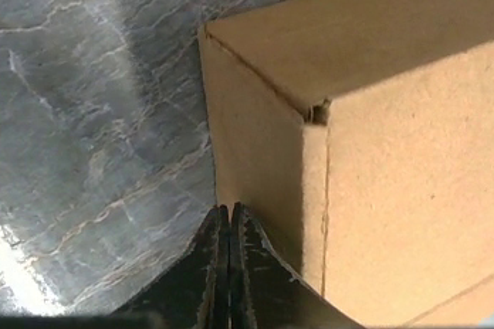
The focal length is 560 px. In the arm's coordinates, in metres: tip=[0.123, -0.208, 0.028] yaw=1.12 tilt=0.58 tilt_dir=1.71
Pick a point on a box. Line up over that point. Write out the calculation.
Box: at (437, 129)
Going straight down, the gripper lands at: (192, 178)
Error right in the picture ≈ 0.038 m
Error up in the picture ≈ 0.033 m
Picture right, in the arm's axes = (cos(yaw), sin(yaw)) = (cos(1.12), sin(1.12)) = (0.436, 0.900)
Picture up, in the arm's axes = (-sin(yaw), cos(yaw)) = (-0.900, 0.436)
Move = error right · picture right + error up · picture up = 0.038 · (0.436, 0.900) + 0.033 · (-0.900, 0.436) = (-0.013, 0.049) m
New position = tip + move = (0.123, -0.208) + (-0.013, 0.049) = (0.110, -0.159) m
Length of the move = √((-0.013)² + 0.049²) = 0.051 m
Lined up already (within 0.02 m)? 0.051 ≥ 0.02, so no
